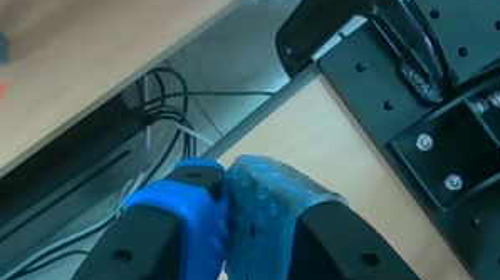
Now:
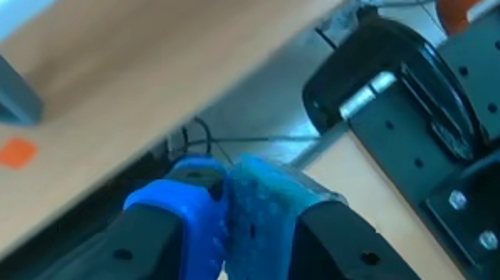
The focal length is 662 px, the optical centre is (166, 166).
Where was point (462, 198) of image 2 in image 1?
[429, 141]
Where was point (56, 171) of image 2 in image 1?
[22, 112]
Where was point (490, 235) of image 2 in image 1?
[456, 178]
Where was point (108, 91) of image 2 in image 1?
[76, 31]
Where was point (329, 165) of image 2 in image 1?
[300, 110]
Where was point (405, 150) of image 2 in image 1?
[374, 92]
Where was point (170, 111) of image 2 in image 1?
[139, 52]
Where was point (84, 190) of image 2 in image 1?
[52, 131]
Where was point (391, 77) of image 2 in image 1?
[362, 20]
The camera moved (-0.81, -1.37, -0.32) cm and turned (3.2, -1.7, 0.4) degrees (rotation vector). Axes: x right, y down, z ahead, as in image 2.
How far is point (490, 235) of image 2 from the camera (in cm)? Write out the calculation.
Same point in image 1: (456, 178)
Lens distortion: small
Corrected for the turn = (456, 178) rotated by (-3.2, 1.7, -0.4) degrees = (481, 213)
Disparity in y = 213 - 235 = -22 px
Pixels from centre = 213 - 166 = 47 px
Depth = (focal length * move down - pixels from centre * move ahead) / disparity = (662 * (-1.37) - 47 * (-0.32)) / (-22) = (-906.94 - (-15.04)) / (-22) = -891.9 / (-22) = 40.5 cm
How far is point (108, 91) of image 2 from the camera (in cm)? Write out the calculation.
Same point in image 1: (76, 31)
Lens distortion: small
Corrected for the turn = (76, 31) rotated by (-3.2, 1.7, -0.4) degrees = (96, 70)
Disparity in y = 70 - 91 = -21 px
Pixels from centre = 70 - 166 = -96 px
Depth = (focal length * move down - pixels from centre * move ahead) / disparity = (662 * (-1.37) - (-96) * (-0.32)) / (-21) = (-906.94 - 30.72) / (-21) = -937.66 / (-21) = 44.7 cm
